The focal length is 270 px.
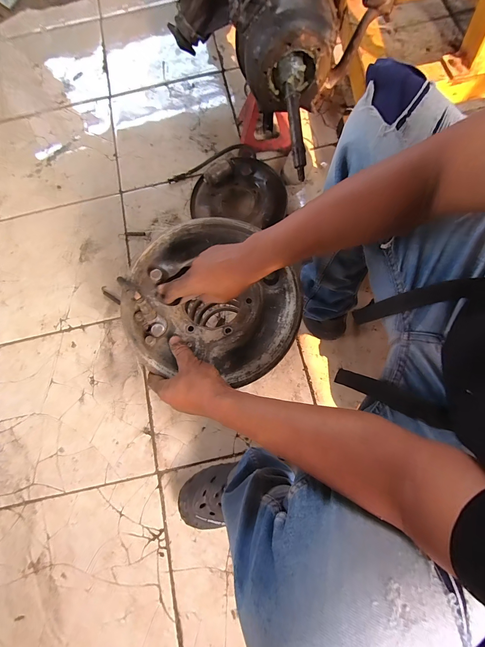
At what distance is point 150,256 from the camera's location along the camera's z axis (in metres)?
0.435

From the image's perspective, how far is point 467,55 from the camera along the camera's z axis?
25.44 inches

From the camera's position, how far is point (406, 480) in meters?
0.231

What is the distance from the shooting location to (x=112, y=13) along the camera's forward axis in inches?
40.12

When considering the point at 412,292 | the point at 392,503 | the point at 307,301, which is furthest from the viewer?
the point at 307,301

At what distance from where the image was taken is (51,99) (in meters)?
0.933

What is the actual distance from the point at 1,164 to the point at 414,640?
133.2 cm

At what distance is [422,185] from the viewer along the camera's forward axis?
256mm

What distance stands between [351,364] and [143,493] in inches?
23.22

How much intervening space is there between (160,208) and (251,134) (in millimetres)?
350

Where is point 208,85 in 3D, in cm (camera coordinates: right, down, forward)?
(-11.7, -81.6, 94.0)

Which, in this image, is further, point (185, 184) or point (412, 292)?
point (185, 184)

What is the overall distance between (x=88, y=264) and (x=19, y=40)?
977 mm

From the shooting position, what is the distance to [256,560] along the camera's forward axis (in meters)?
0.254

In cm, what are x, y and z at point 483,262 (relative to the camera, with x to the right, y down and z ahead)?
(30.7, -7.7, 34.9)

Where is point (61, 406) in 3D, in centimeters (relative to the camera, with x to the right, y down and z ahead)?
(-45.7, 21.0, 69.3)

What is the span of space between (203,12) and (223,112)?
22.6 centimetres

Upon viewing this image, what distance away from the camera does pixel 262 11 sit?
1.504 feet

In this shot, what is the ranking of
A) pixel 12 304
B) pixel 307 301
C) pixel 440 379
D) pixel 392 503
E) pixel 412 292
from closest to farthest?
pixel 392 503, pixel 440 379, pixel 412 292, pixel 307 301, pixel 12 304

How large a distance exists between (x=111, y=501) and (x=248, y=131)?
105.1 centimetres

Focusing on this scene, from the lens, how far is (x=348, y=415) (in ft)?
0.929

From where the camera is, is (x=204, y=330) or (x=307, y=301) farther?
(x=307, y=301)

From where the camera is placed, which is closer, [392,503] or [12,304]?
[392,503]
